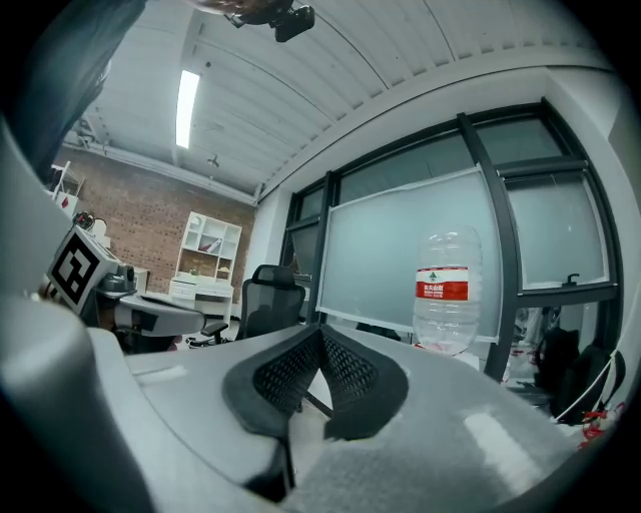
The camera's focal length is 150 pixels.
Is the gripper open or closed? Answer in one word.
Closed
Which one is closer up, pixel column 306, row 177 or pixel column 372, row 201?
Pixel column 372, row 201
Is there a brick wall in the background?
Yes, on the left.
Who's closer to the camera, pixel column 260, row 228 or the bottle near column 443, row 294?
The bottle near column 443, row 294
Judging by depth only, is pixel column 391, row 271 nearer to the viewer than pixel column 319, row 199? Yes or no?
Yes
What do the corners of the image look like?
Dark, with heavy vignetting.
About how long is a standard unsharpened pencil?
A standard unsharpened pencil is about 19 centimetres long.
